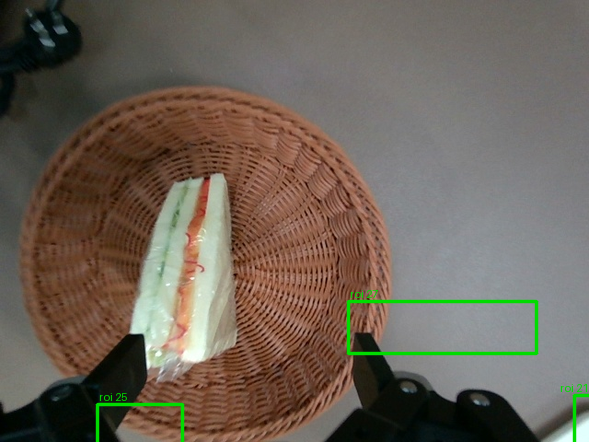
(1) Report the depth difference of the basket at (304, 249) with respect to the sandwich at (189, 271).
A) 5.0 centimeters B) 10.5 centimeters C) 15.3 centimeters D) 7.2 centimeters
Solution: D) 7.2 centimeters
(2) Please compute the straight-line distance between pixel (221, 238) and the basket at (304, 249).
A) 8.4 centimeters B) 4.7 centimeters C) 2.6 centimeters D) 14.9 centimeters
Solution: A) 8.4 centimeters
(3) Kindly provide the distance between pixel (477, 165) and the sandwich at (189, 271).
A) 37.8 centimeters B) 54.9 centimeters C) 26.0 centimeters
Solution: C) 26.0 centimeters
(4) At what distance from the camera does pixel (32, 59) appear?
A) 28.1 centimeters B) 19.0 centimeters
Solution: A) 28.1 centimeters
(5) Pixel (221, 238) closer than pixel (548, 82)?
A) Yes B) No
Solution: A) Yes
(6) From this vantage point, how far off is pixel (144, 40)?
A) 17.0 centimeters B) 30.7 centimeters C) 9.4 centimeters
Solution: B) 30.7 centimeters
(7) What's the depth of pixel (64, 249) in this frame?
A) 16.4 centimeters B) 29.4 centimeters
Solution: B) 29.4 centimeters
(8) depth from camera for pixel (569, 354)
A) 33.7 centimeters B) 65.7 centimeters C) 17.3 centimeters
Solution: A) 33.7 centimeters
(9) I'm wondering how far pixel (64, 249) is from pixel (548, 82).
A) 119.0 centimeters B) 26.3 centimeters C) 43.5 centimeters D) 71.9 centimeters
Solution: C) 43.5 centimeters
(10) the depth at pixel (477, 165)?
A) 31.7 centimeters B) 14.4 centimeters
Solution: A) 31.7 centimeters
